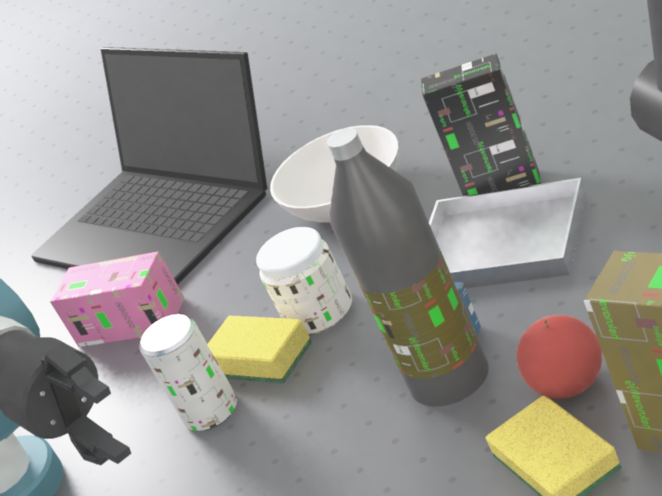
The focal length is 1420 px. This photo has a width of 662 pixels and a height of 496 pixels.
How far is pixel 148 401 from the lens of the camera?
5.452 ft

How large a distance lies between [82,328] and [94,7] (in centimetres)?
116.2

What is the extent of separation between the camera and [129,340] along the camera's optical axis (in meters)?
1.782

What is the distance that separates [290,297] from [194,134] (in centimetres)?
46.9

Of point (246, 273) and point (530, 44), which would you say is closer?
point (246, 273)

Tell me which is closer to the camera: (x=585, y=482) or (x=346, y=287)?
(x=585, y=482)

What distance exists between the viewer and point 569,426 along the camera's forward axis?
1325 millimetres

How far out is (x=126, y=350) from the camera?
176.6cm

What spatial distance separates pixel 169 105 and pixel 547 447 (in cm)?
91.1

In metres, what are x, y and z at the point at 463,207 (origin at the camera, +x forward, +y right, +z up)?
(1.716, 0.161, 0.049)

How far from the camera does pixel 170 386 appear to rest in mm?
1538

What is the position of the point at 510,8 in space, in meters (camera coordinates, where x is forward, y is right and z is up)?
(2.112, 0.266, 0.356)

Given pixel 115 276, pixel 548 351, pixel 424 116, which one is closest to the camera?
pixel 548 351

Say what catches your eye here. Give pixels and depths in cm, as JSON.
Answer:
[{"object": "sponge", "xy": [553, 450], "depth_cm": 130.7}]

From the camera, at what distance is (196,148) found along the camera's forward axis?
2.004 meters

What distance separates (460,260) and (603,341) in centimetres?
42.6

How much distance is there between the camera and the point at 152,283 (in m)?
1.744

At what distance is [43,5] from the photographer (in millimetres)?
2916
